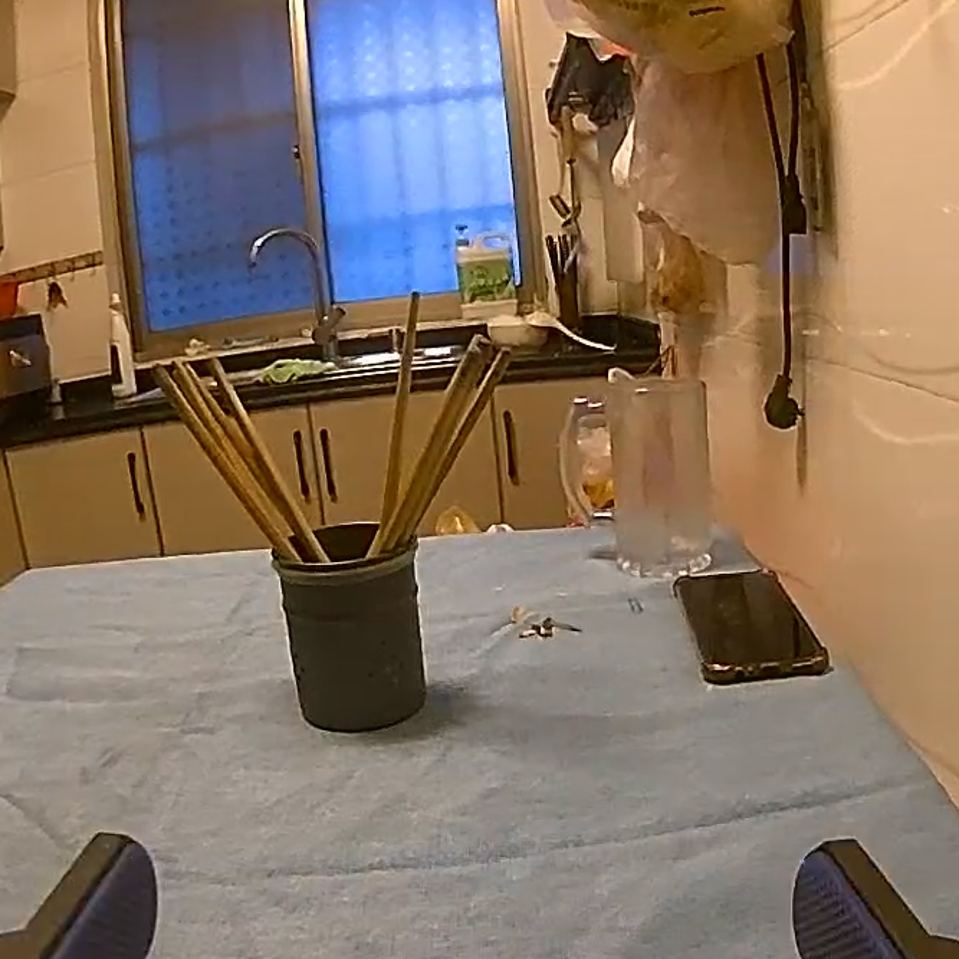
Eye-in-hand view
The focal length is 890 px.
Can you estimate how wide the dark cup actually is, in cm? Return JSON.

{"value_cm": 7.3}

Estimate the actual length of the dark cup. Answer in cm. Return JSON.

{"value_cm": 12.3}

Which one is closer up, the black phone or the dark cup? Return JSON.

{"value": "dark cup"}

